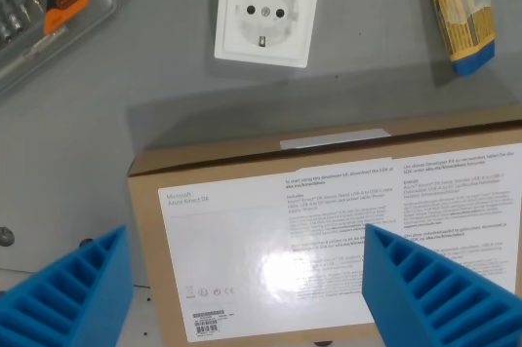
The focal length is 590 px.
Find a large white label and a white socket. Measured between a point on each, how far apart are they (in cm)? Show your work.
Large white label: at (319, 246), depth: about 42.4 cm
White socket: at (265, 29), depth: about 38.7 cm
Offset across the image: about 14.8 cm
Depth offset = 42.4 - 38.7 = 3.7 cm
Distance = sqrt(offset across the image^2 + depth offset^2) = sqrt(14.8^2 + 3.7^2) = 15.3 cm
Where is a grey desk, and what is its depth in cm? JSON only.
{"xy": [46, 162], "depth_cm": 46.1}
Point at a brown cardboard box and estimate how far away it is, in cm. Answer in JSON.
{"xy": [339, 241], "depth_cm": 42.2}
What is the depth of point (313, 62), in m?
0.43
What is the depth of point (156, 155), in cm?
43.8
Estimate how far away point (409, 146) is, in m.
0.39
